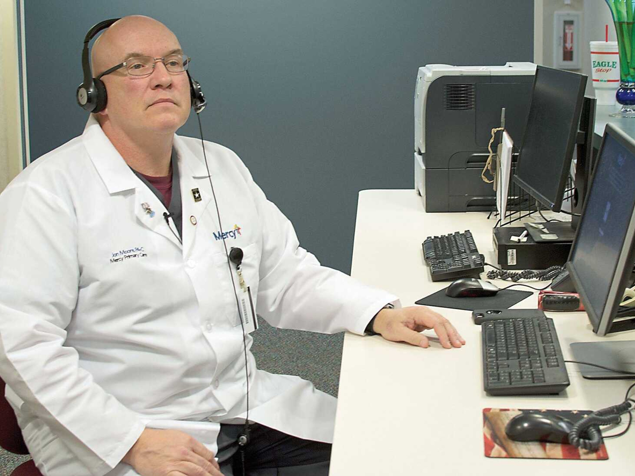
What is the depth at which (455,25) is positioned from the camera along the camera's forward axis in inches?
148

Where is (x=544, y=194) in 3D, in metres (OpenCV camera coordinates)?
(0.60, -0.12, 2.11)

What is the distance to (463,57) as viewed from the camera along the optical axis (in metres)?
3.80

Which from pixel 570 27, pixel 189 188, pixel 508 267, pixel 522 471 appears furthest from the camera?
pixel 570 27

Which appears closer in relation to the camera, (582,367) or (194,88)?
(582,367)

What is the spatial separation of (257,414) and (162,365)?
0.76ft

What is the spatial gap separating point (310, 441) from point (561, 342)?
557 millimetres

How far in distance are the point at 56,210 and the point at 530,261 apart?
47.7 inches

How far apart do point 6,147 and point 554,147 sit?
1.69m

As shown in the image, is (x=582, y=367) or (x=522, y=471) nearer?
(x=522, y=471)

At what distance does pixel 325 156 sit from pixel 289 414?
7.90 ft

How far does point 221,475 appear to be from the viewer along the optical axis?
1.43m

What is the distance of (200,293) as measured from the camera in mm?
1603

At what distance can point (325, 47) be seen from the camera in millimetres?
3826

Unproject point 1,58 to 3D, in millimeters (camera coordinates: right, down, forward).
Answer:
(-994, -566, 2495)

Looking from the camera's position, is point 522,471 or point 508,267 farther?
point 508,267

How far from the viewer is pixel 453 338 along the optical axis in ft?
5.25

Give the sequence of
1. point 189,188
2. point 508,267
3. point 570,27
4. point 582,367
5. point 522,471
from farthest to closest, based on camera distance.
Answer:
point 570,27 > point 508,267 > point 189,188 > point 582,367 > point 522,471

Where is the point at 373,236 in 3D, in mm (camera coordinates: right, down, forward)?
(177, -6, 2517)

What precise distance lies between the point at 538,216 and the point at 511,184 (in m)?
0.13

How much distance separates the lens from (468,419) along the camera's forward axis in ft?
4.19

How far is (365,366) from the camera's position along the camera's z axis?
1.51 m

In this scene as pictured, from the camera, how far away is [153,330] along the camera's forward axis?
1.55 metres
